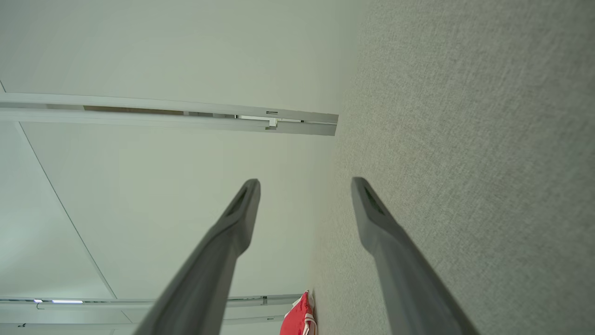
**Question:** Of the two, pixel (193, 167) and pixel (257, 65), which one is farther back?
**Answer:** Pixel (193, 167), I'd say.

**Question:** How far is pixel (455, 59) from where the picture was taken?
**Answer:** Its depth is about 15.7 cm.

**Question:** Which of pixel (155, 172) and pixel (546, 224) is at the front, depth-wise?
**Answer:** The nearer one is pixel (546, 224).

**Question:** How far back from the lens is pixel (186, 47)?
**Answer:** Close to 60.5 cm.

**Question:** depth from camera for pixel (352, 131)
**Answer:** Somewhere near 33.5 cm.

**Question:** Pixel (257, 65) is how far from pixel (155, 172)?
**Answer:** 47.2 cm

